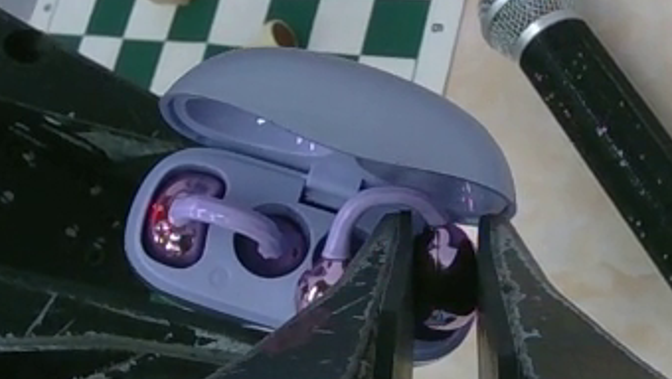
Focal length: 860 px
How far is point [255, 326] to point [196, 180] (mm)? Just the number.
28
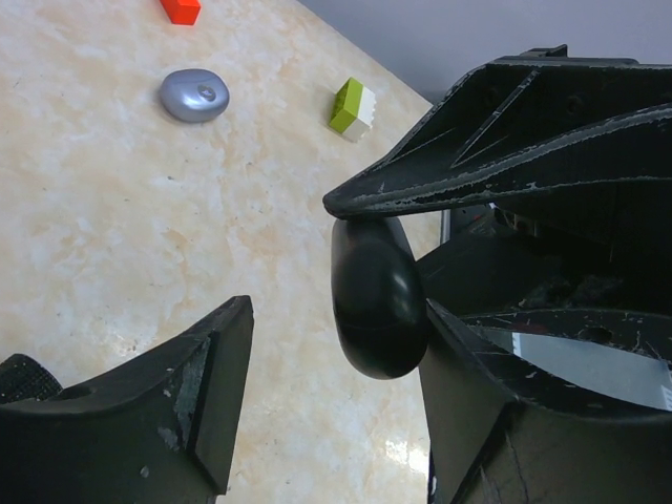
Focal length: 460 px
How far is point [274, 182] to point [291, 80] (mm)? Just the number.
159
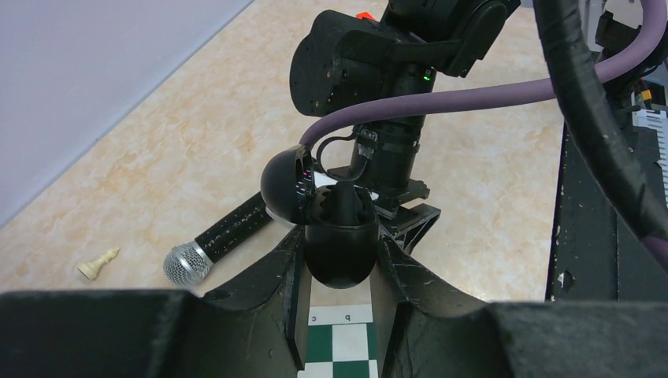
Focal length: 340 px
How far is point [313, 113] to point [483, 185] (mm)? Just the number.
312
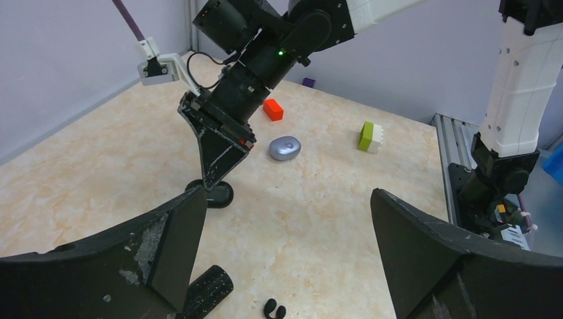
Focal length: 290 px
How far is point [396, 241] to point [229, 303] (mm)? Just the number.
296
